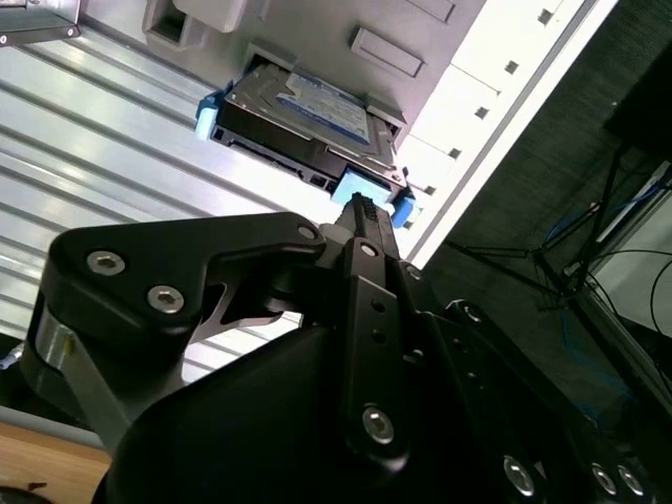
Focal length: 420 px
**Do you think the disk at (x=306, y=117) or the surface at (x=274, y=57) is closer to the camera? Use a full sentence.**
Out of the disk at (x=306, y=117) and the surface at (x=274, y=57), closest to the camera is the disk at (x=306, y=117).

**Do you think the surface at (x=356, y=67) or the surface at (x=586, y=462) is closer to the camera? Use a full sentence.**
Out of the surface at (x=356, y=67) and the surface at (x=586, y=462), closest to the camera is the surface at (x=586, y=462).

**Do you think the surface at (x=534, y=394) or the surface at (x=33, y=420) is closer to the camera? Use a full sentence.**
Out of the surface at (x=534, y=394) and the surface at (x=33, y=420), closest to the camera is the surface at (x=534, y=394).

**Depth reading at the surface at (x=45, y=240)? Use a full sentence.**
Looking through the camera, the surface at (x=45, y=240) is about 41.5 centimetres away.

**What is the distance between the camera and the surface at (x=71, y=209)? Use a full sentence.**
The surface at (x=71, y=209) is at a depth of 39.7 centimetres.

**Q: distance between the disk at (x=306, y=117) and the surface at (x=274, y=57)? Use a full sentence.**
The 3D distance between the disk at (x=306, y=117) and the surface at (x=274, y=57) comes to 8.9 centimetres.

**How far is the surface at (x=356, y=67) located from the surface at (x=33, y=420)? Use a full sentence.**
The 3D distance between the surface at (x=356, y=67) and the surface at (x=33, y=420) comes to 97.3 centimetres.

